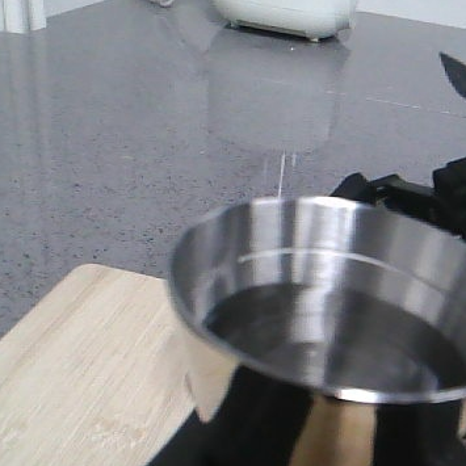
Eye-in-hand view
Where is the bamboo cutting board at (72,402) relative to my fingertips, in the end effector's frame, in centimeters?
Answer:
The fingertips will meet the bamboo cutting board at (72,402) after a gripper-frame move of 9.0 centimeters left, 6.7 centimeters down and 11.6 centimeters forward.
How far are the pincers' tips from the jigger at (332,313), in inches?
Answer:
Approximately 1.0 inches.
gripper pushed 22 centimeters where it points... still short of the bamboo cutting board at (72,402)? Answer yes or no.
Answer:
No
